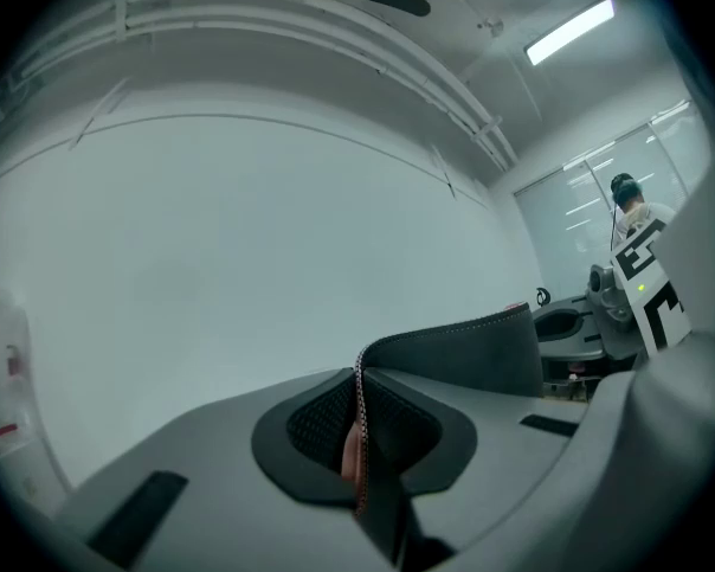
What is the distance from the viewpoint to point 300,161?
60.2 centimetres

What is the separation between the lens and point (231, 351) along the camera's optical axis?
0.372 m

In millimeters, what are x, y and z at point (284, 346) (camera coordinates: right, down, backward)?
(-193, 161, -442)

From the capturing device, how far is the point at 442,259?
0.893 meters

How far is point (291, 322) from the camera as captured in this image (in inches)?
18.36

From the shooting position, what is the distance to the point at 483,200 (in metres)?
1.634

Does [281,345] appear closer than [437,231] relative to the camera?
Yes

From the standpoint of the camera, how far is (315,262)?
54.3 cm

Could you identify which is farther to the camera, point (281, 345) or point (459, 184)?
point (459, 184)

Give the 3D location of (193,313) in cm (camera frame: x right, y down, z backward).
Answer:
(-40.2, 6.8, -34.3)

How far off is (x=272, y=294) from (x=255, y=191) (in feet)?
1.135

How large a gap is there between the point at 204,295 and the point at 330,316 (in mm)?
351

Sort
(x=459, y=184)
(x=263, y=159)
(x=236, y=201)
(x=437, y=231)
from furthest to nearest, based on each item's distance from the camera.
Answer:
1. (x=459, y=184)
2. (x=437, y=231)
3. (x=263, y=159)
4. (x=236, y=201)

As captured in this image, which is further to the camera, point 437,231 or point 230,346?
point 437,231

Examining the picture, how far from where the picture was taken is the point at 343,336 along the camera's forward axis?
0.532 m

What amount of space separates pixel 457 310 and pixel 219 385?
100.9cm

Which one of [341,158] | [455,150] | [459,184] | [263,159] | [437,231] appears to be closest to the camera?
[263,159]

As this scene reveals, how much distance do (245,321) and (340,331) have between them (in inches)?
10.55

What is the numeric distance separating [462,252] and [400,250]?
55.5 cm

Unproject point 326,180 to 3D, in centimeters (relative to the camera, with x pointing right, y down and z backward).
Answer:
(-12.3, -41.9, -64.2)

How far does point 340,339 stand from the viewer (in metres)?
0.525

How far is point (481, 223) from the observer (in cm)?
136.5

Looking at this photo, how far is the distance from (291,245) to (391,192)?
0.590 meters
